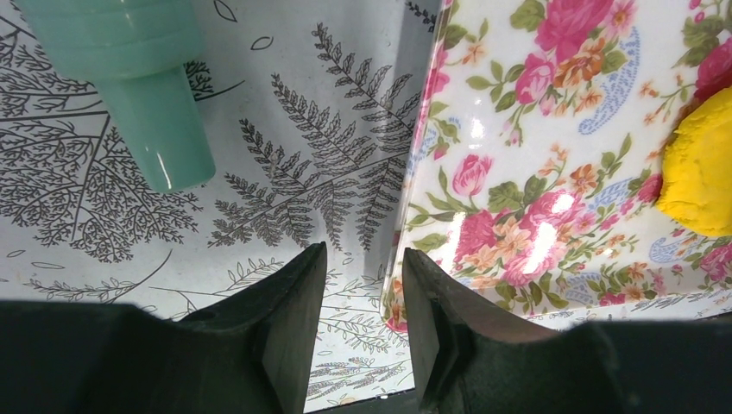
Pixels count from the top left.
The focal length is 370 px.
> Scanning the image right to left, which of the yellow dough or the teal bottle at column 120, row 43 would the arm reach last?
The teal bottle.
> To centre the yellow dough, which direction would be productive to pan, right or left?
Right.
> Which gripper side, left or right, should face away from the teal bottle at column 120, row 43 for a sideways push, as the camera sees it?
Right.
